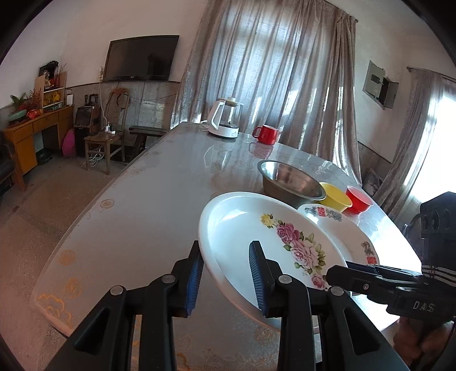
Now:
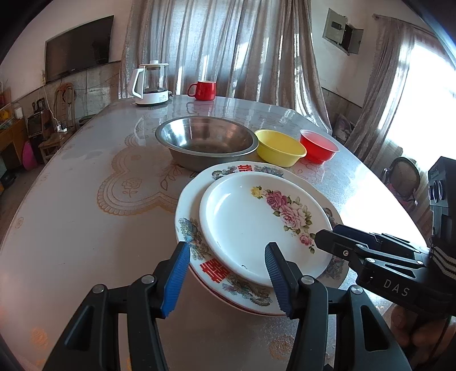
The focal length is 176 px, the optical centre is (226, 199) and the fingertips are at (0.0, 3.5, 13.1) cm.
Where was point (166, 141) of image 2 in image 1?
[267, 177]
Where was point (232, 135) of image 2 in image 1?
[305, 184]
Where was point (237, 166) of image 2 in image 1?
[316, 207]
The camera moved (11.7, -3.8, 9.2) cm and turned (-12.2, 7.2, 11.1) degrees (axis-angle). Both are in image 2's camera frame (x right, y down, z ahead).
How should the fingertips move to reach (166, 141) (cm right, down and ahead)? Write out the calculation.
Match in image 1: (267, 177)
Lens distortion: too large to triangulate
Estimated depth ≈ 23.3 cm
Right of the camera ≈ -8.8 cm
Down from the camera ≈ -8.3 cm
Offset = (right, down, depth) − fingertips = (-8.8, -8.3, 23.3) − (0.0, 3.5, 13.1) = (-8.8, -11.8, 10.2) cm
Is that point where the fingertips would close? no
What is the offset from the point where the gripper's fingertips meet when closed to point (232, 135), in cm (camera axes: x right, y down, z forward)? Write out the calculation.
Match in image 1: (305, 184)
Lens distortion: too large to triangulate
Estimated depth ≈ 32.5 cm
Right of the camera ≈ 1.0 cm
Down from the camera ≈ -12.3 cm
Offset = (right, down, depth) − fingertips = (1.0, -12.3, 32.5) − (0.0, 3.5, 13.1) = (1.0, -15.8, 19.4) cm
Is that point where the fingertips would close? no
